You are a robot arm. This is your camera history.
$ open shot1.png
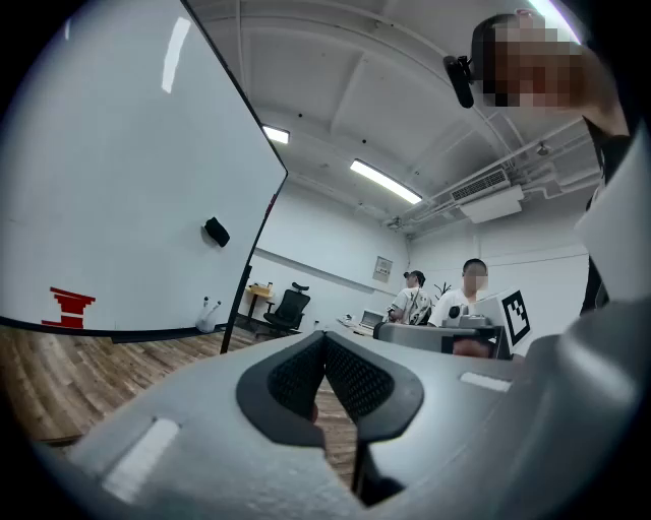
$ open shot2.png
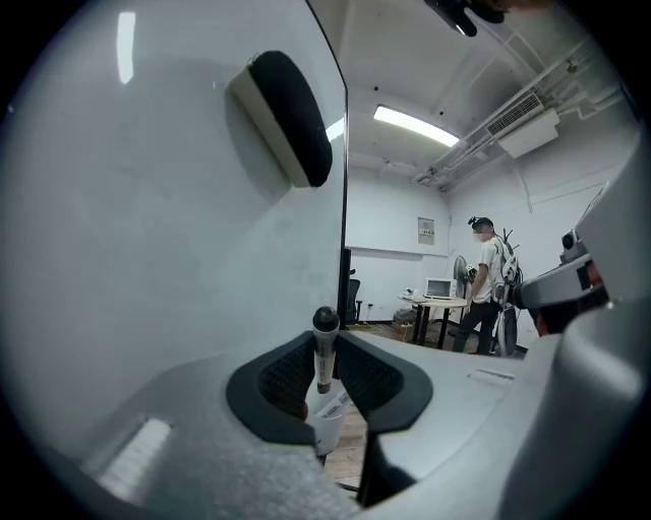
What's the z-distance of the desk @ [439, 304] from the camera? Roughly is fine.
5 ft.
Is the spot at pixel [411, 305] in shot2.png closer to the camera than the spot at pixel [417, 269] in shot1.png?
Yep.
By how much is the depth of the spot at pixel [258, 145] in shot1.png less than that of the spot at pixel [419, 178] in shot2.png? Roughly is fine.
7 ft.
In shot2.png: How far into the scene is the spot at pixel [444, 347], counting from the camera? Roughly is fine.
6 ft.
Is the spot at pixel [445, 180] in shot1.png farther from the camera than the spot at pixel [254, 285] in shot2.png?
Yep.
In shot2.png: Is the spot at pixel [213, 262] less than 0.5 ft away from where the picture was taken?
Yep.
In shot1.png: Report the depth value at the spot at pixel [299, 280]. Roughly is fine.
10 ft.
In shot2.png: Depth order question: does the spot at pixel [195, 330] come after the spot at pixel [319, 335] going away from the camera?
Nope.
